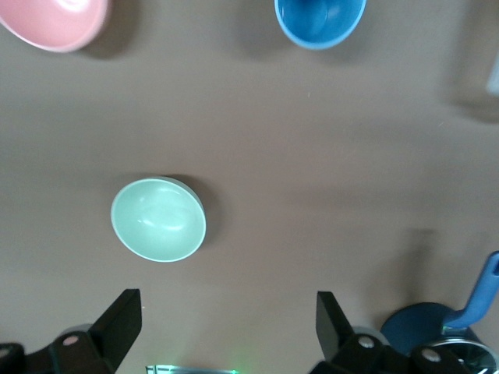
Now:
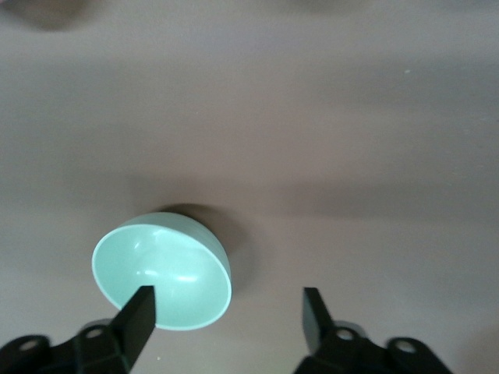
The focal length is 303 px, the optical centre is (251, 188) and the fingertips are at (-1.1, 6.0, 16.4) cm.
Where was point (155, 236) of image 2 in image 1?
[156, 195]
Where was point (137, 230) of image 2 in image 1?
[149, 185]
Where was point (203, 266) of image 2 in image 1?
[186, 219]
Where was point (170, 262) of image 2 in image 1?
[162, 216]
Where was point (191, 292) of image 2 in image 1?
[174, 238]
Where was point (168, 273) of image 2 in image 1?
[160, 225]
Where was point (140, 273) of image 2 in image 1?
[141, 221]
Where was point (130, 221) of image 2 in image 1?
[145, 178]
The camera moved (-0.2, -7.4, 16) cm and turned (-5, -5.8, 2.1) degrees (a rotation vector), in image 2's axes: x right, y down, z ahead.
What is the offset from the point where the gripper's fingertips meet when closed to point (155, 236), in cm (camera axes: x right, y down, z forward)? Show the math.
Match in image 1: (156, 195)
Lens distortion: small
With the camera's turn undone = (156, 195) rotated by (5, 5.8, -2.1) degrees = (189, 172)
Shift in y = 172 - 236 = -64 px
Pixels from centre = 172 - 188 = -16 px
Depth = (focal length * move down - pixels from centre * move ahead) / shift = (303 * (-7.4) - (-16) * 16) / (-64) = (-2242.2 - (-256)) / (-64) = -1986.2 / (-64) = 31.0 cm
Right of the camera = (x - centre x) * depth / focal length = (155 - 251) * 31.0 / 303 = -9.8 cm
Down from the camera = (y - centre y) * depth / focal length = (236 - 188) * 31.0 / 303 = 4.9 cm
Offset = (right, down, depth) - fingertips = (-9.8, 4.9, 31.0) - (-1.1, 6.0, 16.4) = (-8.7, -1.1, 14.6) cm
If I closed now, would that point be between the fingertips? no
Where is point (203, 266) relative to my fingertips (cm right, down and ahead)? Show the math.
Match in image 1: (186, 219)
Lens distortion: small
With the camera's turn undone = (186, 219) rotated by (5, 5.8, -2.1) degrees = (218, 194)
Shift in y = 194 - 266 = -72 px
Pixels from centre = 194 - 188 = 6 px
Depth = (focal length * move down - pixels from centre * move ahead) / shift = (303 * (-7.4) - 6 * 16) / (-72) = (-2242.2 - 96) / (-72) = -2338.2 / (-72) = 32.5 cm
Right of the camera = (x - centre x) * depth / focal length = (203 - 251) * 32.5 / 303 = -5.1 cm
Down from the camera = (y - centre y) * depth / focal length = (266 - 188) * 32.5 / 303 = 8.4 cm
Offset = (right, down, depth) - fingertips = (-5.1, 8.4, 32.5) - (-1.1, 6.0, 16.4) = (-4.0, 2.4, 16.1) cm
If I closed now, would that point be between the fingertips? no
